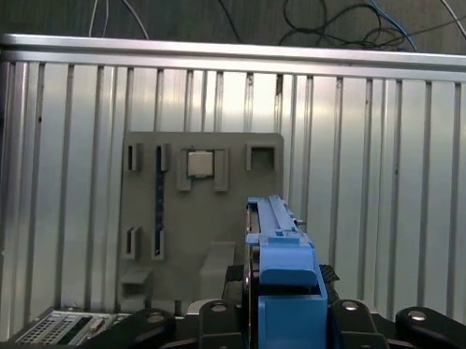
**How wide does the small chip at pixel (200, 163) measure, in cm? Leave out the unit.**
3.2

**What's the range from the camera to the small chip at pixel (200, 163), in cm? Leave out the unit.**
47.5

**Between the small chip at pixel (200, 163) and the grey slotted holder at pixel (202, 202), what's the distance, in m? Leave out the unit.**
0.052

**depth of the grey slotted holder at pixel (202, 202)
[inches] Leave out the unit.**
18.9

